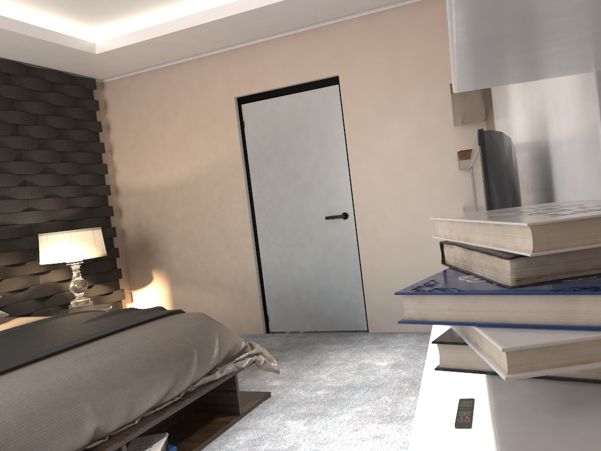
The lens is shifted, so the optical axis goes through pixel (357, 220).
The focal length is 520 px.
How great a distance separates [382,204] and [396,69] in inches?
41.0

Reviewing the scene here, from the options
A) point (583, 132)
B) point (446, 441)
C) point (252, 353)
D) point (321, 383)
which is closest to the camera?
point (583, 132)

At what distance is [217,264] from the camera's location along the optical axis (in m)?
4.70

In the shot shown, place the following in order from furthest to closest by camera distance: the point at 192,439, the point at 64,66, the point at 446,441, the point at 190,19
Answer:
the point at 64,66 → the point at 190,19 → the point at 192,439 → the point at 446,441

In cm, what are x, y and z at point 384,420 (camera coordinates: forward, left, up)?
(253, -13, -98)

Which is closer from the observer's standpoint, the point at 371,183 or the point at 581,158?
the point at 581,158

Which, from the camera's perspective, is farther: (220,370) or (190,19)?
(190,19)

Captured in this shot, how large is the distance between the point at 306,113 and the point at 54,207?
2243 millimetres

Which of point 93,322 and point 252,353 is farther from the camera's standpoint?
point 252,353

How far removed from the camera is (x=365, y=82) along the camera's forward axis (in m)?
4.05

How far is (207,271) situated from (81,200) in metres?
1.26

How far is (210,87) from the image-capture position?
15.0ft

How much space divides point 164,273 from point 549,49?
490 cm

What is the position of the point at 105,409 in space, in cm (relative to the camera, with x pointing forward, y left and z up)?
(200, 98, -73)

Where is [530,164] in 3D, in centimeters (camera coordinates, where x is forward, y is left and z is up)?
(137, -46, 15)

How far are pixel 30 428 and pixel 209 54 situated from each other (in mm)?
3554

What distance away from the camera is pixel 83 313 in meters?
2.88

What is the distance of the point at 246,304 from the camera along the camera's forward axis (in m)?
4.62

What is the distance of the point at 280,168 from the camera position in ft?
14.6

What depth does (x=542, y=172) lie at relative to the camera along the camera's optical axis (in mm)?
1195

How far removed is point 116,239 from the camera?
5.01m

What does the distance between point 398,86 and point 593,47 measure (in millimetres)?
3509

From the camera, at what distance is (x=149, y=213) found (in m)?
4.94
